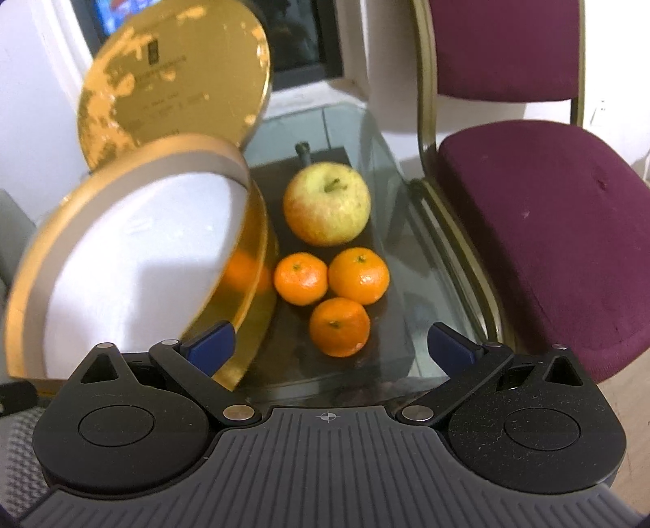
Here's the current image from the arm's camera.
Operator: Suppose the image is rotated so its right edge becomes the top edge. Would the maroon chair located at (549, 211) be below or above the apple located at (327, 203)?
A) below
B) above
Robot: B)
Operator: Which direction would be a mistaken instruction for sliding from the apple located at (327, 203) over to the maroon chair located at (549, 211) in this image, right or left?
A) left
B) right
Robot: A)
